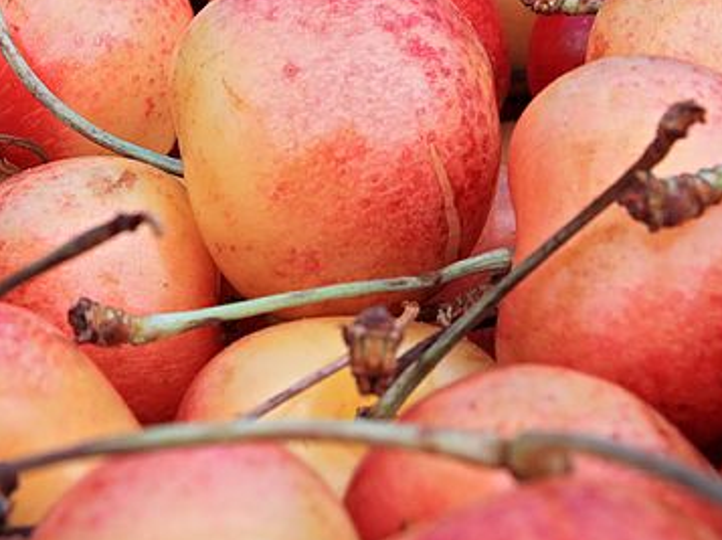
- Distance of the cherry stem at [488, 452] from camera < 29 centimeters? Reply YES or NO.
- YES
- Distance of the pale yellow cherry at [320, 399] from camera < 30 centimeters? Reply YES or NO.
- YES
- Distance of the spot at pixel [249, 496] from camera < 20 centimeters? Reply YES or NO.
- YES
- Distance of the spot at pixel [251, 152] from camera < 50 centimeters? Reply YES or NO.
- YES
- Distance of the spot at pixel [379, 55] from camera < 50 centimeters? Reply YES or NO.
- YES
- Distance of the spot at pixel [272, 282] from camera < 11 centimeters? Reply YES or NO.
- NO
